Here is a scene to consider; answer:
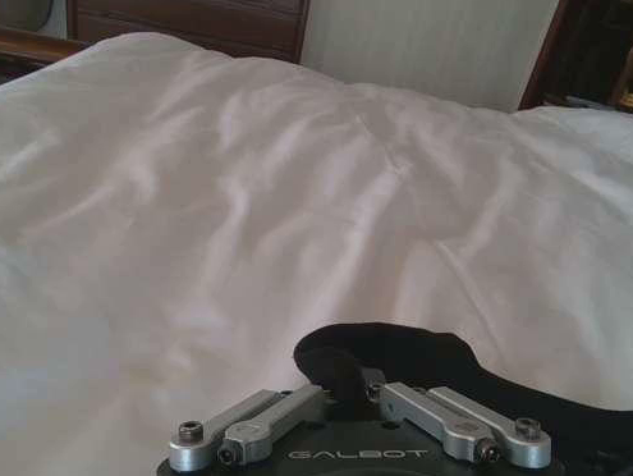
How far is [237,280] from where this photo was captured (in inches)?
13.79

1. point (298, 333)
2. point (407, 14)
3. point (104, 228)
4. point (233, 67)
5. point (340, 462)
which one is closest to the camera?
point (340, 462)

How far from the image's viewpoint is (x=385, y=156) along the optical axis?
2.157ft

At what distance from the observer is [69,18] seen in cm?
245.0

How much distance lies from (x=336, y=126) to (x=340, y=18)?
8.437 ft

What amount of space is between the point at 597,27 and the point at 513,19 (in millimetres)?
486

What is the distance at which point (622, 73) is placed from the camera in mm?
2281

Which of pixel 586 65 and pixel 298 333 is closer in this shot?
pixel 298 333

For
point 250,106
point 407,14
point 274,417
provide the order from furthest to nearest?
1. point 407,14
2. point 250,106
3. point 274,417

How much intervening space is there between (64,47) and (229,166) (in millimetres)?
904

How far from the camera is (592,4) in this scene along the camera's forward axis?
3011 mm

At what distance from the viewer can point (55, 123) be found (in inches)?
20.16

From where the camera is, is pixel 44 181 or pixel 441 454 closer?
pixel 441 454

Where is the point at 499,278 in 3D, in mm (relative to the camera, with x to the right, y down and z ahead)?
(153, 34, 420)

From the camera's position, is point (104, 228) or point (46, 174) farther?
point (46, 174)

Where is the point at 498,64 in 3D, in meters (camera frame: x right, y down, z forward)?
(1.168, -1.112, 3.290)

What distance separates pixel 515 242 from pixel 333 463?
0.43 metres

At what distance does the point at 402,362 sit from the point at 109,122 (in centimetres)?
46.1

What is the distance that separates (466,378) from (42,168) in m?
0.36

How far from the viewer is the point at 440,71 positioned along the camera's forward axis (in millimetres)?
3269

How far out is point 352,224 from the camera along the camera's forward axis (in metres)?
0.45

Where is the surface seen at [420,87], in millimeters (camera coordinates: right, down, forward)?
(665, -962, 3284)

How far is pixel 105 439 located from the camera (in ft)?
0.73
